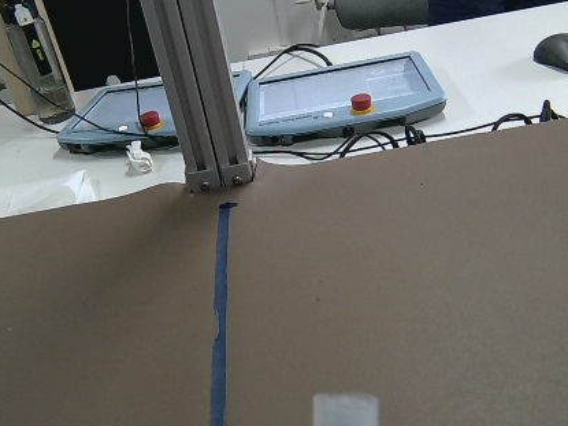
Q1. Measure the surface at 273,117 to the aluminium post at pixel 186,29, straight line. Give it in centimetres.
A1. 41.4 centimeters

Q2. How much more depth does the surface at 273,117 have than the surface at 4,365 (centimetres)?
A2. 48.1 centimeters

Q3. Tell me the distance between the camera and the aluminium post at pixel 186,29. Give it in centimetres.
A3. 54.3 centimeters

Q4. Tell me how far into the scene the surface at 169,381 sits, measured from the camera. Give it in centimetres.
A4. 42.7 centimeters

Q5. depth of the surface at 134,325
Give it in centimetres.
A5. 48.3 centimeters

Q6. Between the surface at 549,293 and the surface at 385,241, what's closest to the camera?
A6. The surface at 549,293

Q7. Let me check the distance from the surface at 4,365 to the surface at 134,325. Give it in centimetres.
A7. 9.7 centimeters

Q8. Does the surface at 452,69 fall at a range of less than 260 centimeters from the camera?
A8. Yes

